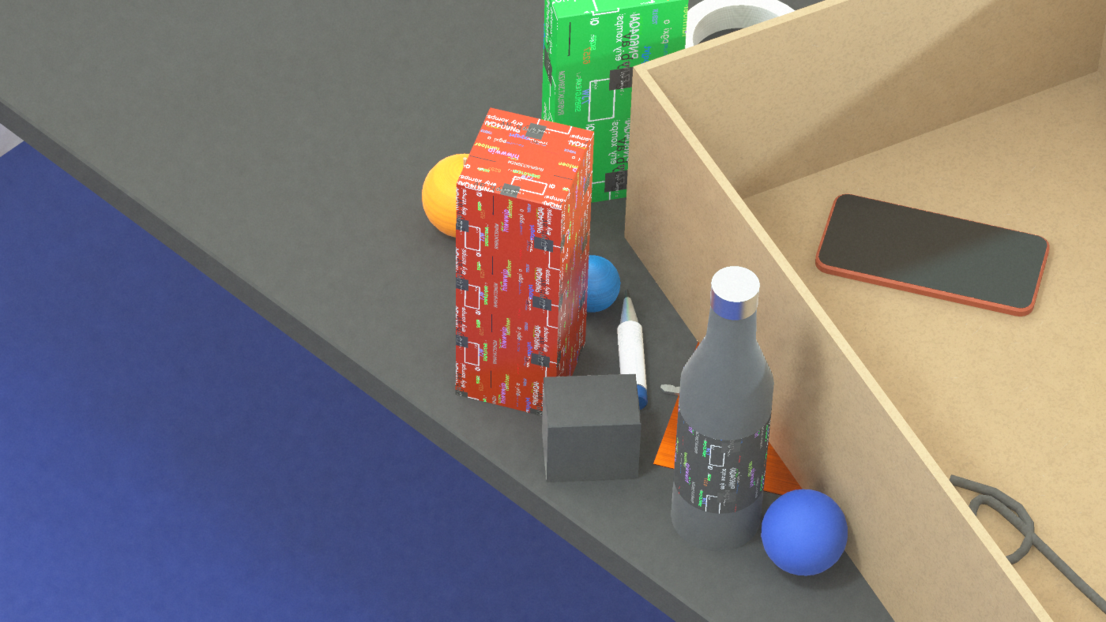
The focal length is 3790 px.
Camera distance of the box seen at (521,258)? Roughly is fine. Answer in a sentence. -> It's roughly 2.5 meters from the lens.
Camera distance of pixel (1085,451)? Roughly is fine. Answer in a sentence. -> It's roughly 2.6 meters from the lens.
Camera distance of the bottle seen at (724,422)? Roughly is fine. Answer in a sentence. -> It's roughly 2.4 meters from the lens.
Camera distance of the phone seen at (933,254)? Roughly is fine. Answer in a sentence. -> It's roughly 2.7 meters from the lens.
